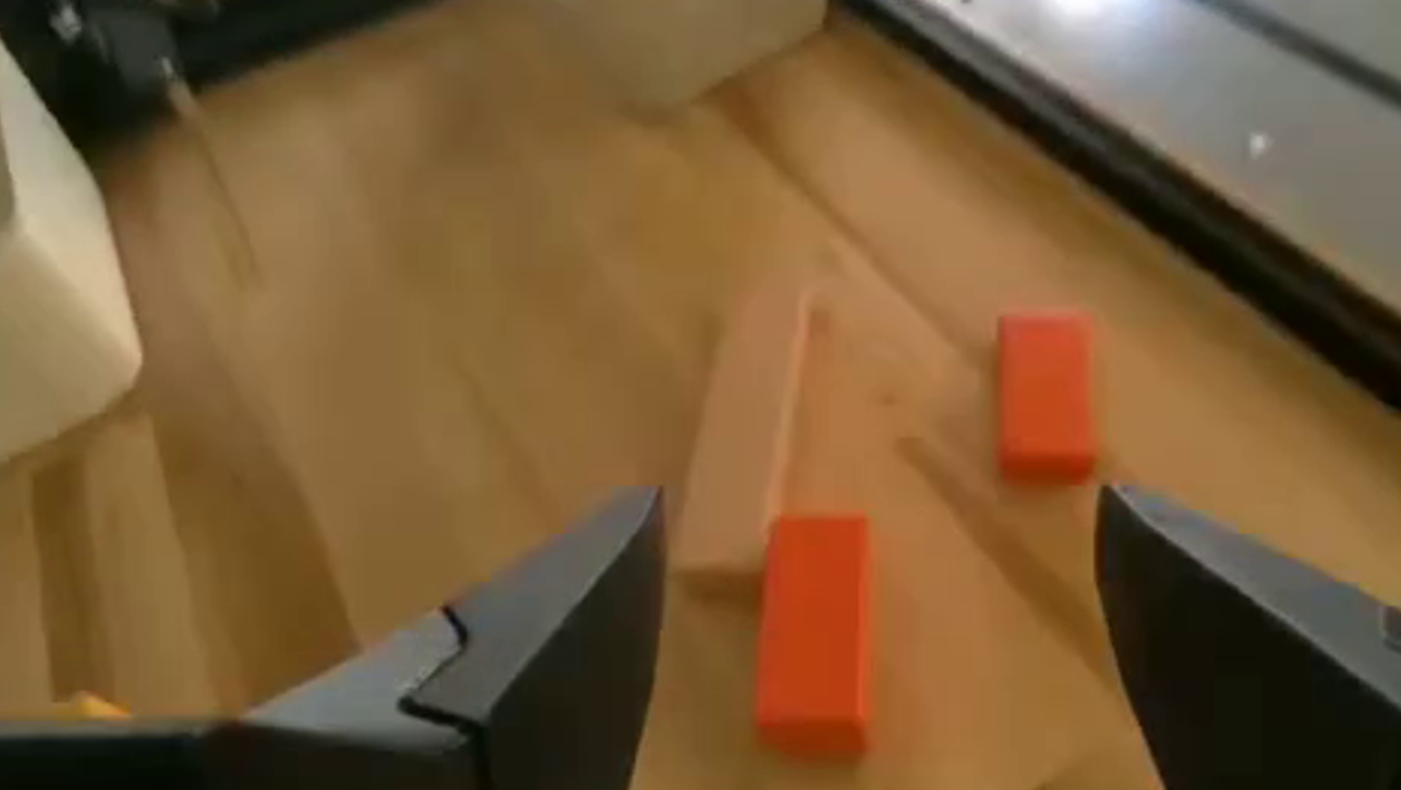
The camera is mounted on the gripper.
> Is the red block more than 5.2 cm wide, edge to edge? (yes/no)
No.
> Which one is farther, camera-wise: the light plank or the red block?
The light plank.
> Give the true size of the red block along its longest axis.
6.5 cm.
